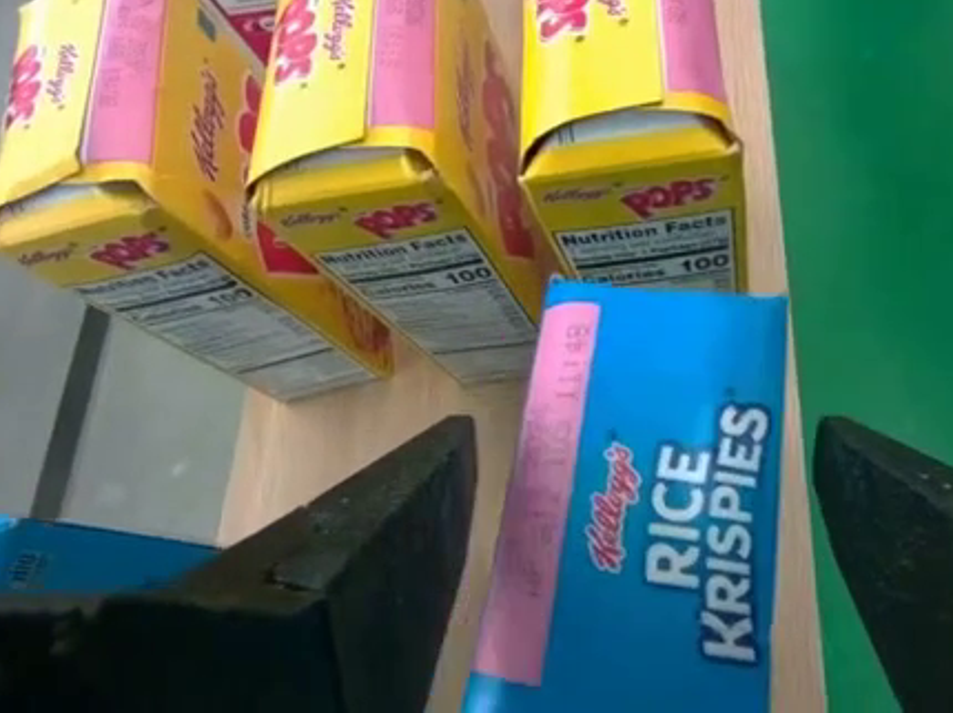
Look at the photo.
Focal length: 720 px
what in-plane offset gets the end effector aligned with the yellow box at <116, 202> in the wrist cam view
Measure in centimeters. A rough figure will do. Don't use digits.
Eleven centimetres left, three centimetres up.
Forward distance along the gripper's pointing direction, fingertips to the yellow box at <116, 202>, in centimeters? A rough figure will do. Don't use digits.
Five centimetres.
